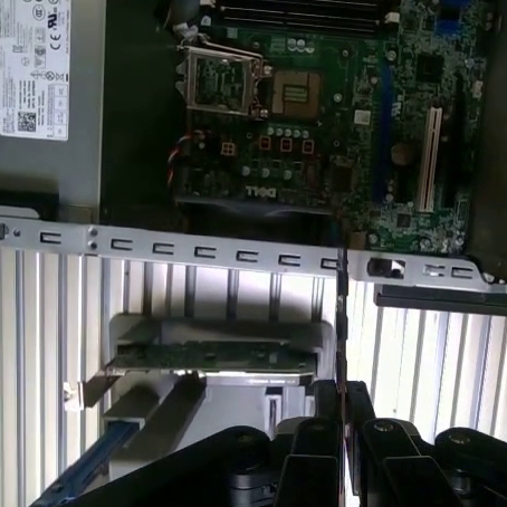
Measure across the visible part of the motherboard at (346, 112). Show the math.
Real size ≈ 24.5 cm
Opposite edges: (185, 101), (479, 121)
Apparent size = √((479 - 185)² + (121 - 101)²) = 295 px
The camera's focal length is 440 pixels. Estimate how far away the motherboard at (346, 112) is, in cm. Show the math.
Depth = focal length · real size / apparent size = 440 · 24.5 / 295 = 36.5 cm
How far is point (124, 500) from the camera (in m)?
0.082
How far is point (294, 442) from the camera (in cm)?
10.8
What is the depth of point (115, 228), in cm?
22.8
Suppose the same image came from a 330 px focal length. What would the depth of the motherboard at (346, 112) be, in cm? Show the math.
Depth = focal length · real size / apparent size = 330 · 24.5 / 295 = 27.4 cm
